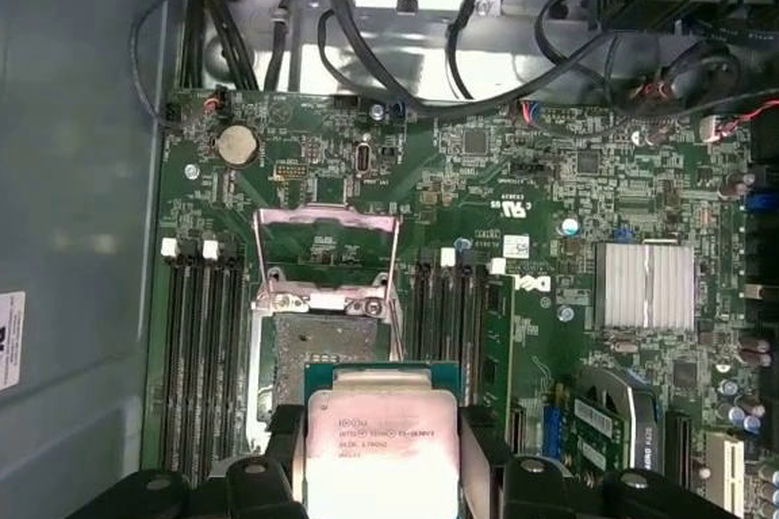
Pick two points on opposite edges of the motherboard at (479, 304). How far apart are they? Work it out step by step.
Real span ~ 30.2 cm
Edges: (154, 278), (747, 326)
Span in the image = sqrt((747 - 154)**2 + (326 - 278)**2) = 595 px
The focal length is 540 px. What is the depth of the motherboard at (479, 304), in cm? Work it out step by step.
Distance = focal length * real span / span in the image = 540 * 30.2 / 595 = 27.4 cm
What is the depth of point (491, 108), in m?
0.28
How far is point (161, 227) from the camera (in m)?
0.28
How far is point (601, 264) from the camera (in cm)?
26.6
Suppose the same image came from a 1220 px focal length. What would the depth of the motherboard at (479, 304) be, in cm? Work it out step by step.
Distance = focal length * real span / span in the image = 1220 * 30.2 / 595 = 61.9 cm
